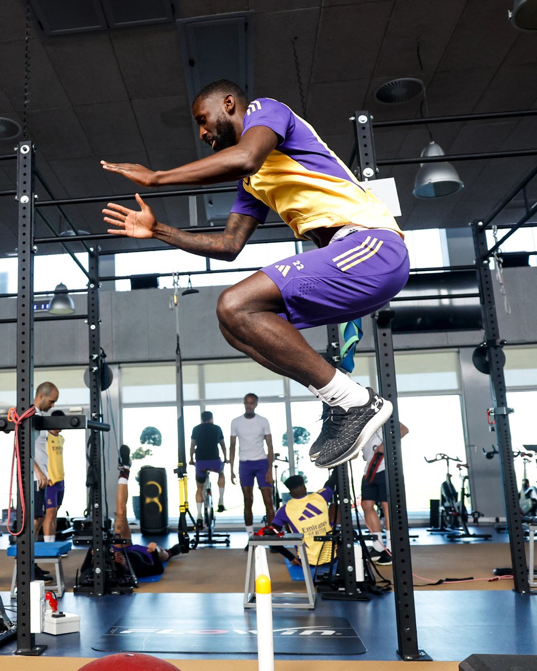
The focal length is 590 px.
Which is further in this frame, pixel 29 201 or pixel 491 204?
pixel 491 204

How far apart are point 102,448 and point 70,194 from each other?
4029 millimetres

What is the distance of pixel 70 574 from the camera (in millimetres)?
5145

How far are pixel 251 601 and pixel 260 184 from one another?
2903 mm

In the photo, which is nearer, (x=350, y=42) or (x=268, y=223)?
(x=268, y=223)

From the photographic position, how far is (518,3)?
3482mm

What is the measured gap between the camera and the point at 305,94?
551 cm

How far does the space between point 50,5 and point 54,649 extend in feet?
13.7

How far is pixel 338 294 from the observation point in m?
1.57

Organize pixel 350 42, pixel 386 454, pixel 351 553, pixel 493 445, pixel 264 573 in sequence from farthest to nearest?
pixel 493 445 > pixel 350 42 > pixel 351 553 > pixel 386 454 > pixel 264 573

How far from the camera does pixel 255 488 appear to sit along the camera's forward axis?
31.2 feet

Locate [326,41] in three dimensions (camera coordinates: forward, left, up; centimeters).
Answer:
(484, -48, 240)

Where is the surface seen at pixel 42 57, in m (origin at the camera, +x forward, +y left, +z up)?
(4.84, 1.84, 2.26)

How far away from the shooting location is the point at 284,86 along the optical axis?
17.7 feet

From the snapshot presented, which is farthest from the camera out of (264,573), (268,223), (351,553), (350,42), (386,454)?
(350,42)

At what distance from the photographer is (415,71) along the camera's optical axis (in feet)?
17.4

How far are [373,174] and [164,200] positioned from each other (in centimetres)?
530

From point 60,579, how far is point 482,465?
6.44 meters

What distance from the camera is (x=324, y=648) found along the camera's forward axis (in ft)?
8.86

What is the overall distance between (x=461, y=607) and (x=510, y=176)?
5545 millimetres

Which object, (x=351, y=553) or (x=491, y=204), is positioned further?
(x=491, y=204)

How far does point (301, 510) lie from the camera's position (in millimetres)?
4375

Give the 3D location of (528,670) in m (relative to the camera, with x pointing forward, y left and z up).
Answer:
(1.40, -0.62, -0.79)
